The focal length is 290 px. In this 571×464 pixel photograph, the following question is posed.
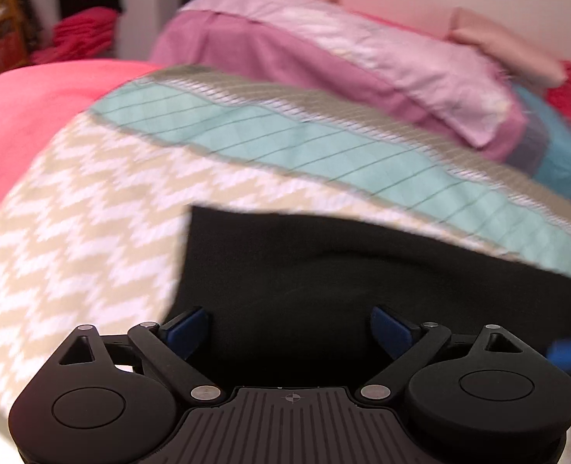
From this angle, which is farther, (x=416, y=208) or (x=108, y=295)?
(x=416, y=208)

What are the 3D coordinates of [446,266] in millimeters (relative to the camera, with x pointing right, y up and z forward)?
(127, -26, 200)

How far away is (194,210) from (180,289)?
62mm

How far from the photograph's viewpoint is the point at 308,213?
0.216 meters

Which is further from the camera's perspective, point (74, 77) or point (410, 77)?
point (410, 77)

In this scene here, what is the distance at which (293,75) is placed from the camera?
654 millimetres

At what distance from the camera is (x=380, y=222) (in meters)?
0.222

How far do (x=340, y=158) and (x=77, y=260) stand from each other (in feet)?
0.769

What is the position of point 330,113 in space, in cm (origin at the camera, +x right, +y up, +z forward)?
(4.9, 13.0, 29.5)

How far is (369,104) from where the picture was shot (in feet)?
2.140

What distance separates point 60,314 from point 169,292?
8.6 centimetres

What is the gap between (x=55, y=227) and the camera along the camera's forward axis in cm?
17.4

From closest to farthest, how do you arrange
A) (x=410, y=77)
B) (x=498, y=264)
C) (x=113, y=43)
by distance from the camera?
(x=498, y=264)
(x=410, y=77)
(x=113, y=43)

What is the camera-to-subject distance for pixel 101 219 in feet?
0.626

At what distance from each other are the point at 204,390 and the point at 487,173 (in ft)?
1.183

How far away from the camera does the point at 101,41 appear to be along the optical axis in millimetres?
1126

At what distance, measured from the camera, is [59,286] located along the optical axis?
15.7 centimetres

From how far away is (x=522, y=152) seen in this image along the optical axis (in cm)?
59.4

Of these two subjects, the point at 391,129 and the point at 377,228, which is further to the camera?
the point at 391,129

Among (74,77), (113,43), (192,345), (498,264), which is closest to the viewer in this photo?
(192,345)

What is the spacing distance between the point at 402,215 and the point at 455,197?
7.3 centimetres

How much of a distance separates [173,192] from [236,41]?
24.26 inches

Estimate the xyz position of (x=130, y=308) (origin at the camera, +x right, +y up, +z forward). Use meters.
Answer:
(-0.106, -0.052, 0.172)
